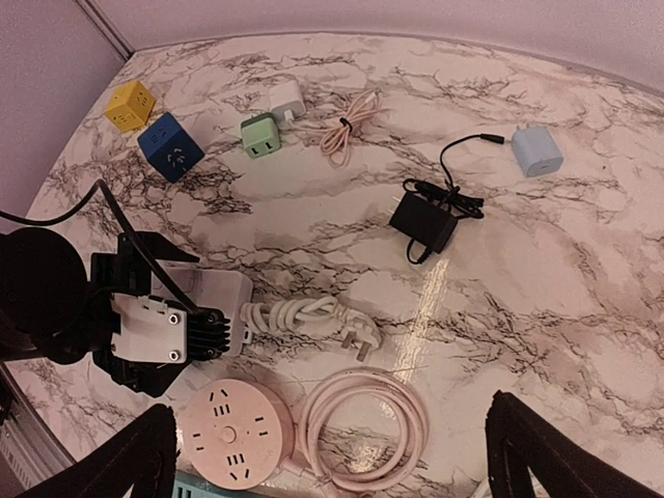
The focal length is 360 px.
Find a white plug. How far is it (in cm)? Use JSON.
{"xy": [286, 103], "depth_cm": 40.8}
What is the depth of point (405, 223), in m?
0.31
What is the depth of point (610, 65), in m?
0.34
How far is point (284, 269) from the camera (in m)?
0.35
